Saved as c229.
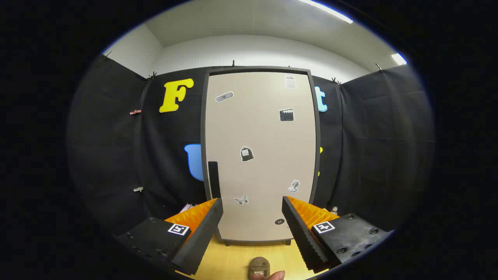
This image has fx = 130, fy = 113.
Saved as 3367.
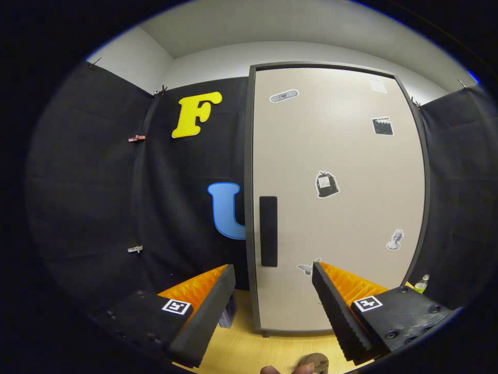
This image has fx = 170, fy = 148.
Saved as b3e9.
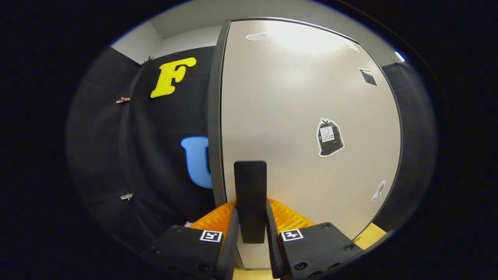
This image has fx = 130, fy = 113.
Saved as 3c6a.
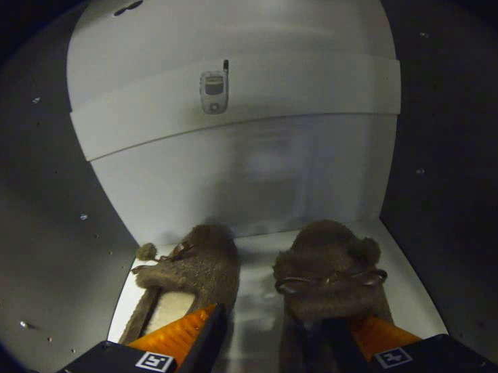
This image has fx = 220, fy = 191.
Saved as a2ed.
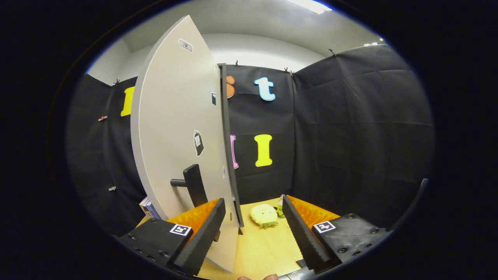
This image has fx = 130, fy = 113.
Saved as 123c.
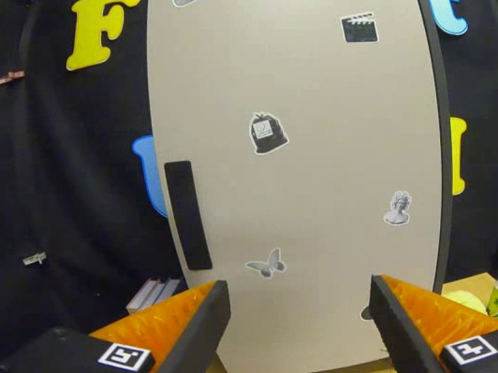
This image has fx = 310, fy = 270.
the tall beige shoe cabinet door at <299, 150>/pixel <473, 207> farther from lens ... pixel <473, 207>
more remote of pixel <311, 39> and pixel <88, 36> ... pixel <88, 36>
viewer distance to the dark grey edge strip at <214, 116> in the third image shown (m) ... 0.137
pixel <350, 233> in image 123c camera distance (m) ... 0.375
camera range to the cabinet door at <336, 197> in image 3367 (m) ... 0.266
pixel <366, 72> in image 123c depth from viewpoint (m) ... 0.326
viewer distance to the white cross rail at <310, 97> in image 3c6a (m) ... 0.183
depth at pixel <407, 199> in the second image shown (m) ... 0.217
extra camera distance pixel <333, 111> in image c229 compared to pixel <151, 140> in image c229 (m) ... 0.264
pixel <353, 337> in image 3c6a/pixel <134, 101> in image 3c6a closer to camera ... pixel <353, 337> in image 3c6a
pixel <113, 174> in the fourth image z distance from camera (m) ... 0.225
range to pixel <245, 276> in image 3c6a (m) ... 0.220
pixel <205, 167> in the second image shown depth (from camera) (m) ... 0.812
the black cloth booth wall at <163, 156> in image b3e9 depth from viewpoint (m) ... 0.553
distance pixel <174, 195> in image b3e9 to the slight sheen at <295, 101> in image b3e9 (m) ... 0.748
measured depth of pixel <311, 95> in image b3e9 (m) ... 0.139
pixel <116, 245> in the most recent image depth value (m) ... 0.923
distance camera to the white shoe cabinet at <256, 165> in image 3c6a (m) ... 0.223
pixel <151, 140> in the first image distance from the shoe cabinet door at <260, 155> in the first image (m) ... 0.872
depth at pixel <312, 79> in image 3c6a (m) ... 0.173
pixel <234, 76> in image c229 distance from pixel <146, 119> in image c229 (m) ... 0.853
